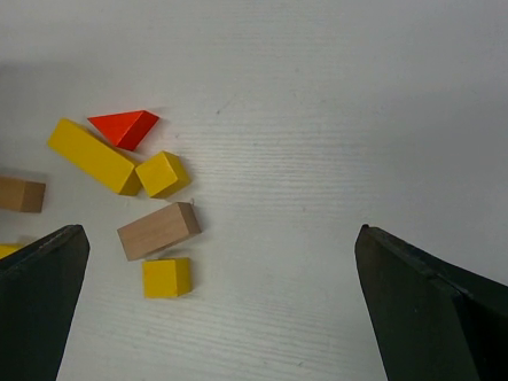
<question>The wooden block seen at (172, 225) lands on which side, right or left, if the image is flipped side-to-side?</question>
<answer>right</answer>
<question>If a pan meant to centre the yellow cube seen at (167, 277) went the right way but far too far, which edge of the view would the yellow cube seen at (167, 277) drift toward, right or left?</question>
<answer>right</answer>
<question>Relative to the yellow cube seen at (167, 277), is the camera's pointing error a leftward one?</question>
<answer>no</answer>
